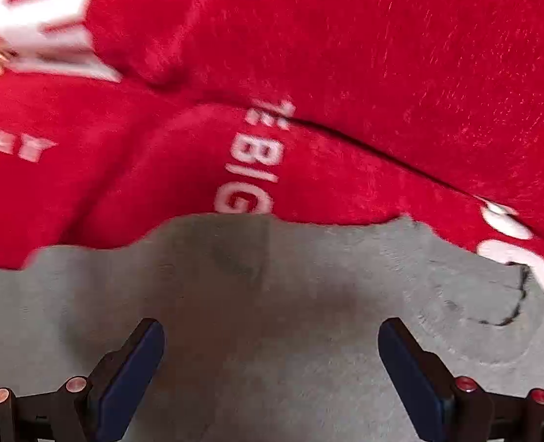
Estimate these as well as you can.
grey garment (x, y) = (277, 371)
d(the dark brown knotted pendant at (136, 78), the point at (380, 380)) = No dark brown knotted pendant in this image
